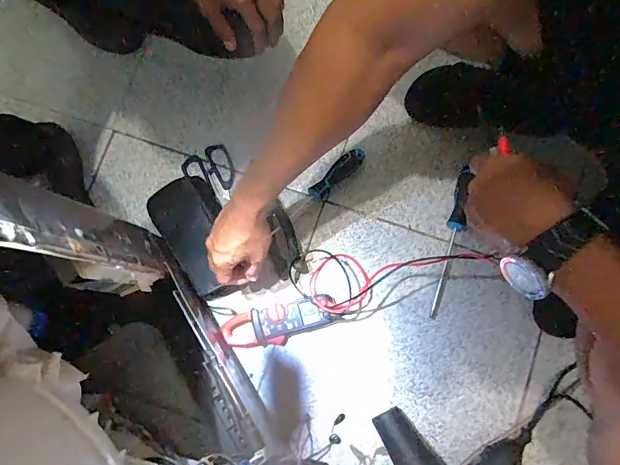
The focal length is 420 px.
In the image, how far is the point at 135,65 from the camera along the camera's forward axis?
753mm

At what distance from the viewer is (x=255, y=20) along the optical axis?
1.793ft

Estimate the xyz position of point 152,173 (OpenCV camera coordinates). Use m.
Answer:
(-0.272, -0.101, 0.731)

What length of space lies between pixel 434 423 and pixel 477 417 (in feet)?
0.217

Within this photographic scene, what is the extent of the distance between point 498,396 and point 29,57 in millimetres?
951

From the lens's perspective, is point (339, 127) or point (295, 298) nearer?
point (339, 127)

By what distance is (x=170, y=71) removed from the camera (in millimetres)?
740

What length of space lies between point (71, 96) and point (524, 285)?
0.850 m

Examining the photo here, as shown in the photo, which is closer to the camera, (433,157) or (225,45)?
(225,45)

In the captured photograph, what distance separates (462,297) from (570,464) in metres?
0.284

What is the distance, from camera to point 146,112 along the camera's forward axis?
0.743 m

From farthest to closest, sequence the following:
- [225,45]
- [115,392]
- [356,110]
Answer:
[115,392]
[225,45]
[356,110]

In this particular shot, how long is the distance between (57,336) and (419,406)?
1.794ft

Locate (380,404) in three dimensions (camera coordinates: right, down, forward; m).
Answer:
(0.108, 0.264, 0.652)

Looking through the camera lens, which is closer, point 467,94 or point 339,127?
point 339,127

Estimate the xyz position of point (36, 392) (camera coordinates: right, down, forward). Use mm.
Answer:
(-216, 127, 336)

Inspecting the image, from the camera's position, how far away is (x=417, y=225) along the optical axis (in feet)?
2.298

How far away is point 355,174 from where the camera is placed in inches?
27.73

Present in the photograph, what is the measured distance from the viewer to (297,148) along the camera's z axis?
44.7 cm

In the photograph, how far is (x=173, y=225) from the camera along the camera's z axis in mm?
668

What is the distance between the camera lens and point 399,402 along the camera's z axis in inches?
25.73

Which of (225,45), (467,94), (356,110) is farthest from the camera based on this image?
(467,94)

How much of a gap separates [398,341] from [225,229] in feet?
1.096
